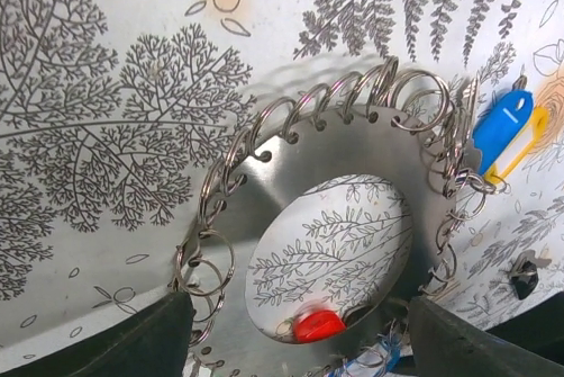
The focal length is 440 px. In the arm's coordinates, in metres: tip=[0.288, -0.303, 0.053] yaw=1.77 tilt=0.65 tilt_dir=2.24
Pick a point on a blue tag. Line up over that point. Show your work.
Blue tag: pixel (509, 116)
Going straight down, the gripper lands at: (249, 254)
Error right in the picture ≈ 0.134 m
Error up in the picture ≈ 0.035 m
Picture right, in the arm's axes = (cos(yaw), sin(yaw)) = (cos(1.77), sin(1.77)) = (-0.198, 0.980)
Picture up, in the arm's axes = (-sin(yaw), cos(yaw)) = (-0.980, -0.198)
Move = error right · picture right + error up · picture up = 0.134 · (-0.198, 0.980) + 0.035 · (-0.980, -0.198) = (-0.061, 0.124) m
Goal = tip + move = (0.288, -0.303) + (-0.061, 0.124) = (0.227, -0.179) m
Distance to move = √((-0.061)² + 0.124²) = 0.138 m
Already lined up (within 0.02 m)? 0.138 ≥ 0.02, so no
